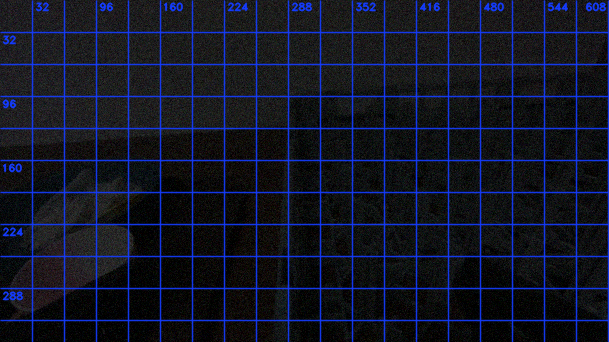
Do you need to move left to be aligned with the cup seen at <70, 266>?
yep
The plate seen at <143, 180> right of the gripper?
nope
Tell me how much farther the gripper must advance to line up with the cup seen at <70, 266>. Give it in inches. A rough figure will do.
Still 5 inches.
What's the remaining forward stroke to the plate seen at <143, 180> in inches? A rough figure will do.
12 inches in the pointing direction.
